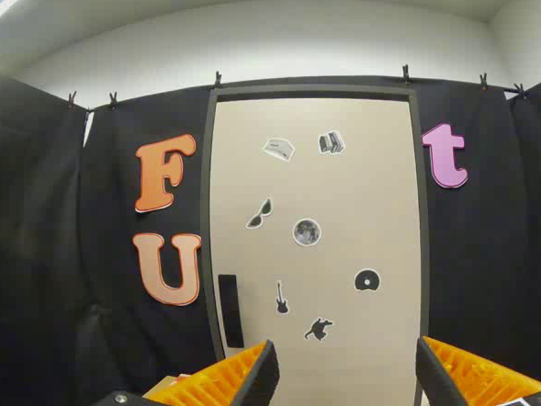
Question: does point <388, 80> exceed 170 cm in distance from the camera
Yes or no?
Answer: no

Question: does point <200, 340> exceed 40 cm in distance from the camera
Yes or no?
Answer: yes

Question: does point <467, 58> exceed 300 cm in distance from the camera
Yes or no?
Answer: no

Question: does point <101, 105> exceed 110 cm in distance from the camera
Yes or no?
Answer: yes

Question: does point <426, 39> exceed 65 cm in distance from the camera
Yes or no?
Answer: yes

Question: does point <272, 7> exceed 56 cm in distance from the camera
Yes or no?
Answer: yes

